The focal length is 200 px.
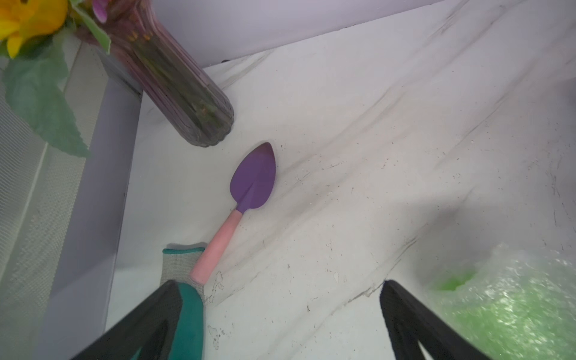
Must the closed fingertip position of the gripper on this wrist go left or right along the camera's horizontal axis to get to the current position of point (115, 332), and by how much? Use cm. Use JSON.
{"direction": "left", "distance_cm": 5.4}

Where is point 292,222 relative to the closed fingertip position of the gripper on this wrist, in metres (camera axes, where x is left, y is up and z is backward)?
(-0.013, -0.012, -0.202)

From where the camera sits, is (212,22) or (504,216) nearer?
(504,216)

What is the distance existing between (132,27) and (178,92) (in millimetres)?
82

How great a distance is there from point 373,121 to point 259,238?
0.820ft

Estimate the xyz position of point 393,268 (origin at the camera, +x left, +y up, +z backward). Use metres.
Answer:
(-0.138, -0.109, -0.256)

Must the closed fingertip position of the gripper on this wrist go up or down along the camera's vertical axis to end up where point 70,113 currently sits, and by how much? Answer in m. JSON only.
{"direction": "up", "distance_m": 0.096}

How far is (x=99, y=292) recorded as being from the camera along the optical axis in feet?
1.03

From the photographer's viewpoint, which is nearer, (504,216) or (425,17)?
(504,216)

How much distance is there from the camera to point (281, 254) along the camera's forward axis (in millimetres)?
286

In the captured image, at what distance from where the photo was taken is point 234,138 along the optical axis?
0.37 m

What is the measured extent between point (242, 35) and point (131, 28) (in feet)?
0.91

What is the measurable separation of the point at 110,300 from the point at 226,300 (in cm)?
19.3

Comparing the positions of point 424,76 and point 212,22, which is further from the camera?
point 212,22

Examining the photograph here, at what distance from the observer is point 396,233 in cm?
26.8

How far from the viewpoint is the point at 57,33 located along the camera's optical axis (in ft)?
0.49

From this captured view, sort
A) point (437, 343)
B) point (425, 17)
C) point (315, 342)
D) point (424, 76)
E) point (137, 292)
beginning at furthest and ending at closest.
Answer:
point (425, 17), point (424, 76), point (137, 292), point (315, 342), point (437, 343)

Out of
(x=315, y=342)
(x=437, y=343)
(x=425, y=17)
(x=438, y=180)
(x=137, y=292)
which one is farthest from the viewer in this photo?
(x=425, y=17)

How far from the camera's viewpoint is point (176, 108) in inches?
11.28

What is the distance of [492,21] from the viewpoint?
0.35 meters

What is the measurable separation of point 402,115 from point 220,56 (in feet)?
1.29

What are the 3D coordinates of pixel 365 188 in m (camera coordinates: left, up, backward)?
(-0.118, -0.015, -0.295)

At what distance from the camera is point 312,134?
341 millimetres

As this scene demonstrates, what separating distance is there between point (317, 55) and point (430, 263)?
37.7 cm

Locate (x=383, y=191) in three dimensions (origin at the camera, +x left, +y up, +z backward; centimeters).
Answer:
(-14.2, -2.0, -28.9)

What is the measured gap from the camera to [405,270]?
253mm

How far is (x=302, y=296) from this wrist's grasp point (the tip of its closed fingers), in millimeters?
195
